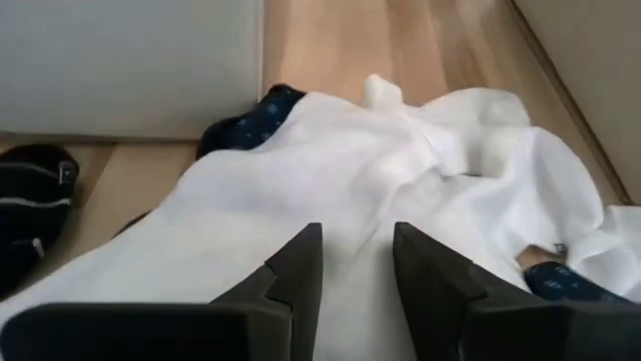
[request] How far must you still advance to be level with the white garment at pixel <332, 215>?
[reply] 1.5 cm
